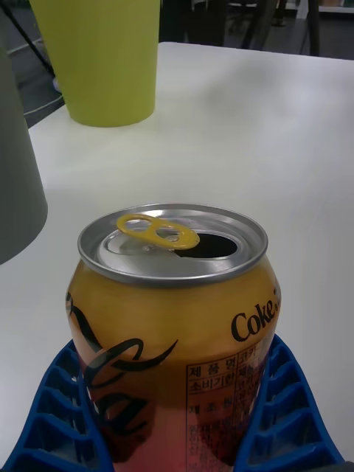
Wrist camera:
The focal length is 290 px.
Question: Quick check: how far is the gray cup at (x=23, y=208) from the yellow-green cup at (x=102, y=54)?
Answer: ~267mm

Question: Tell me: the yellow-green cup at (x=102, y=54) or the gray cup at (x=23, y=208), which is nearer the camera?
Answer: The gray cup is in front.

